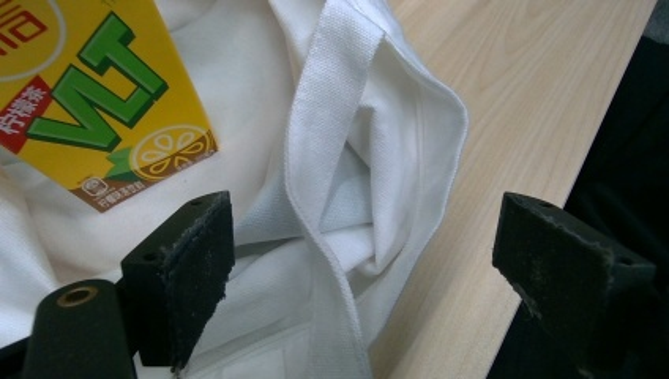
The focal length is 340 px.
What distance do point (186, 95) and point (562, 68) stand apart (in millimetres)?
225

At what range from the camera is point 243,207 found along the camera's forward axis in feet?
0.545

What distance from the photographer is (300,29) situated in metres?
0.135

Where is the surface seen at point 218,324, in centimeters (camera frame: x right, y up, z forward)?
(-4.1, -4.8, 12.2)

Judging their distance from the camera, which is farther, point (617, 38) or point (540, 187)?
point (617, 38)

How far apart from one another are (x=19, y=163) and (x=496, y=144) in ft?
0.793

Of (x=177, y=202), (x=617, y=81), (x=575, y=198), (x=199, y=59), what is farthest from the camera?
(x=575, y=198)

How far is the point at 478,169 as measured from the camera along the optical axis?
184 mm

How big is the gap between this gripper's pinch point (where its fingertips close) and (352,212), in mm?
28

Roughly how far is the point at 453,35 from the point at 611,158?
0.619ft

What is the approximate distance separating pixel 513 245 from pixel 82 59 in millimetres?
136

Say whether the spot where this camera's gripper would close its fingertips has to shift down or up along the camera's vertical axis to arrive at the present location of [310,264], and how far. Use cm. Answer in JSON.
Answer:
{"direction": "down", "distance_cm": 2.1}

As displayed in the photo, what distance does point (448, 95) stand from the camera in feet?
0.395

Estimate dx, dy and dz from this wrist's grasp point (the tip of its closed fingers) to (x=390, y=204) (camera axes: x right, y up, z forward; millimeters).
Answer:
(12, 2, 21)

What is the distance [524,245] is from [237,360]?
0.112 meters

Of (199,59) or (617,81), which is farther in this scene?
(617,81)

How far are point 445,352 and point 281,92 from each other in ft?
0.498

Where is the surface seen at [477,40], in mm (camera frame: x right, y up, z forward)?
(95, 99, 226)

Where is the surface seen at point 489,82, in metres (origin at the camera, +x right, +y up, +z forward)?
(0.096, 0.066, 0.210)

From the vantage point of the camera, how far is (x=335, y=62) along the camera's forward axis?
0.119 metres

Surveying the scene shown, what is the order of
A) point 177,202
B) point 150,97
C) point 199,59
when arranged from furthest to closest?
point 199,59, point 177,202, point 150,97

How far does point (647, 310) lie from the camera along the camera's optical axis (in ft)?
0.200

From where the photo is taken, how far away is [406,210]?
13.8 centimetres

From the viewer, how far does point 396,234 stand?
0.449 feet

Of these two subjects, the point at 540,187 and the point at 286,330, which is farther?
the point at 540,187

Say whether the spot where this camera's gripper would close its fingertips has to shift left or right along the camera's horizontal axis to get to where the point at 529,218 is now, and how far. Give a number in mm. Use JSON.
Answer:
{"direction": "right", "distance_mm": 37}

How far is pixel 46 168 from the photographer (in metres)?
0.125
